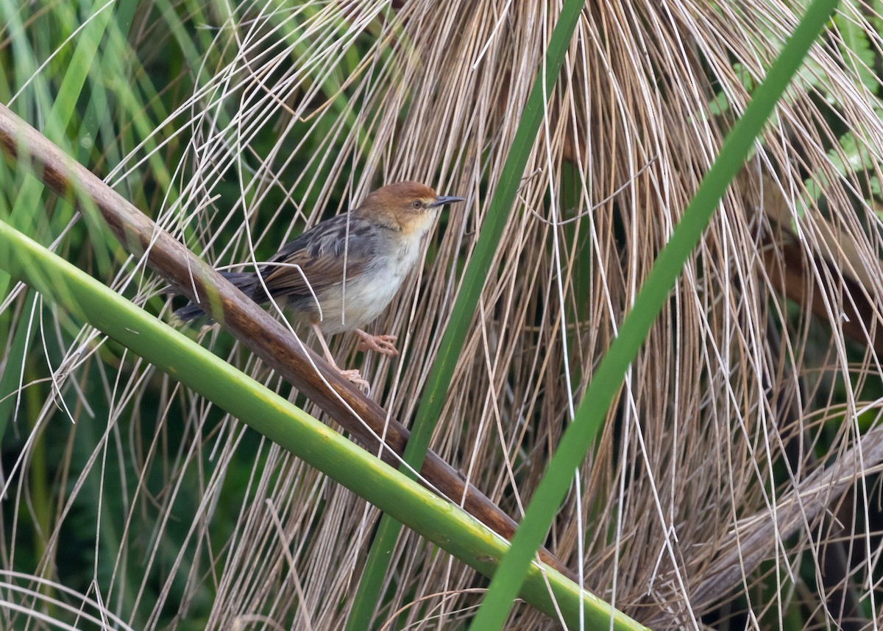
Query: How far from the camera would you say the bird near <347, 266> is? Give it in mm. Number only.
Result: 516
